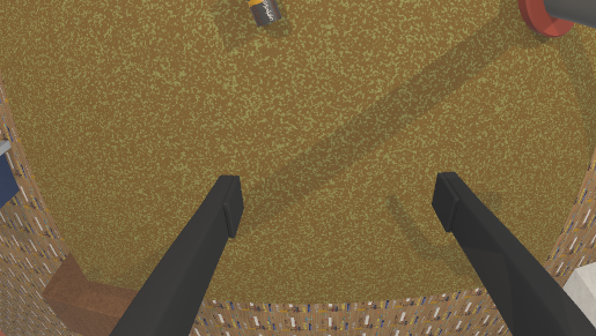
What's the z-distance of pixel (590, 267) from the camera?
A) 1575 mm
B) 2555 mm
A
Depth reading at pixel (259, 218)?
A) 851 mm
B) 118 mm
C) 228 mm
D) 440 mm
D
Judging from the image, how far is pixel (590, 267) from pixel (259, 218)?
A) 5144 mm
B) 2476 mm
B
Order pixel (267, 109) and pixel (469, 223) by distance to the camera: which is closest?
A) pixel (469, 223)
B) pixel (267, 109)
A
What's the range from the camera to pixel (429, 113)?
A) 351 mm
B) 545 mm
A
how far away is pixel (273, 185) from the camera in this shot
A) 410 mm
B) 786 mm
A
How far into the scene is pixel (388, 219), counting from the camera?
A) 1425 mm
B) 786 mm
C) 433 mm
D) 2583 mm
C
